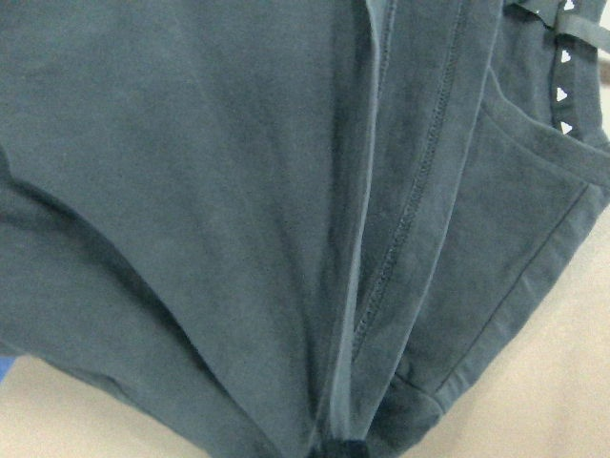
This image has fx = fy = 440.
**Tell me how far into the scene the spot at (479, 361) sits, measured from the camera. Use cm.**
About 19.3 cm.

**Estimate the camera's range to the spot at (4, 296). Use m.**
About 0.177 m.

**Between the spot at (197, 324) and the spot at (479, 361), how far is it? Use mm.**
Straight line: 122 mm.

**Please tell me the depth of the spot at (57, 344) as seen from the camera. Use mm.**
Looks like 176 mm.

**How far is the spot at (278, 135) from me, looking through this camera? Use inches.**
The depth is 8.1 in.

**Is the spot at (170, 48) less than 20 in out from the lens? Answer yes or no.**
Yes.

